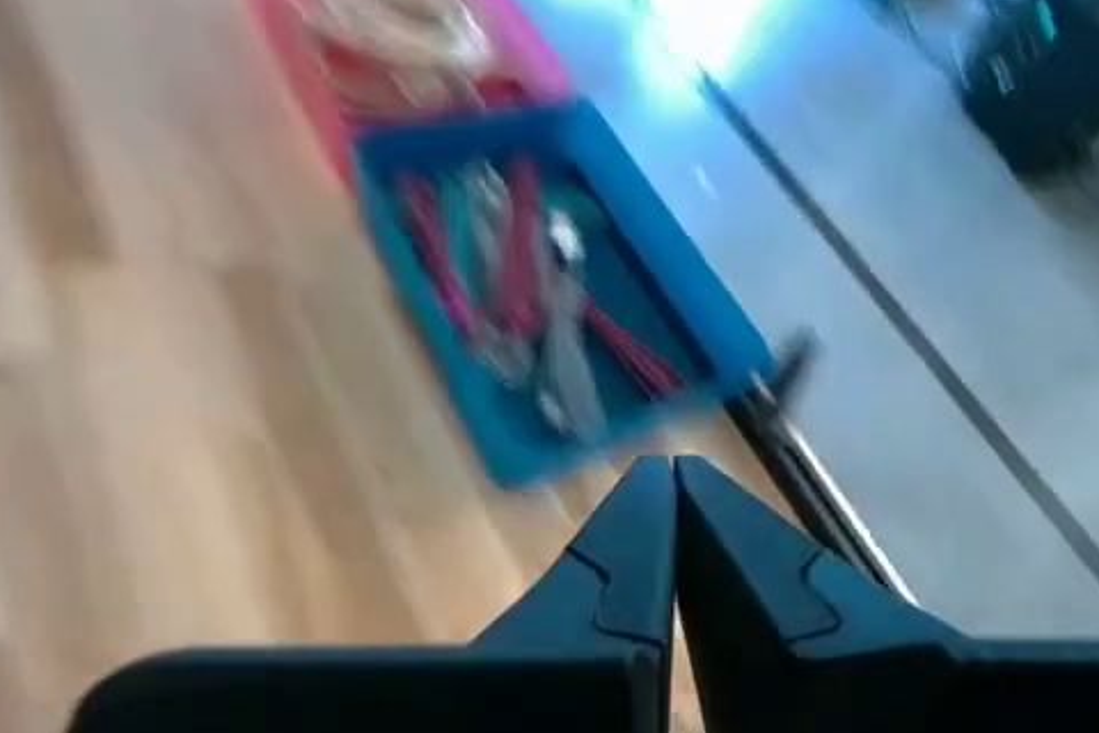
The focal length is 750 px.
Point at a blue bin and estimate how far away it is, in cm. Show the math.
Pixel: (653, 285)
Edge pixels: (419, 331), (664, 207)
Size in pixels = √((664 - 419)² + (331 - 207)²) = 275 px
Actual size ≈ 18.5 cm
Depth = focal length · actual size / size in pixels = 750 · 18.5 / 275 = 50.5 cm
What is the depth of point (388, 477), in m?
0.417
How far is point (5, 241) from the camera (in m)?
0.422
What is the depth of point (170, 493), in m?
0.377
